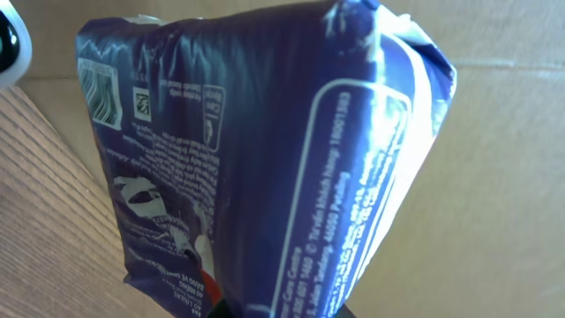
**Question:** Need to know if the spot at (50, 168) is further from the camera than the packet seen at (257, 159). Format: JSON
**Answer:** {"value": true}

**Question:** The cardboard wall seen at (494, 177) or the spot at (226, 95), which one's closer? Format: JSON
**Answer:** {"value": "spot at (226, 95)"}

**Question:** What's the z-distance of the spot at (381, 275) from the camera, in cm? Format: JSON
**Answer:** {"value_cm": 45}

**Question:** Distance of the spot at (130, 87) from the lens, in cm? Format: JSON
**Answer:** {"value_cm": 10}

